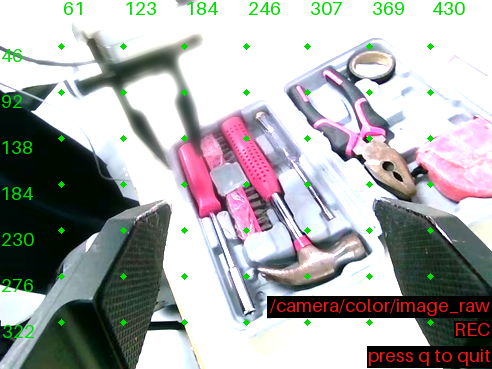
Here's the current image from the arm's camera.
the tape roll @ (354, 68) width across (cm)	4.4
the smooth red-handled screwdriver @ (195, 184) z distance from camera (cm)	27.0
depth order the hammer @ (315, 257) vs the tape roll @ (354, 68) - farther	tape roll
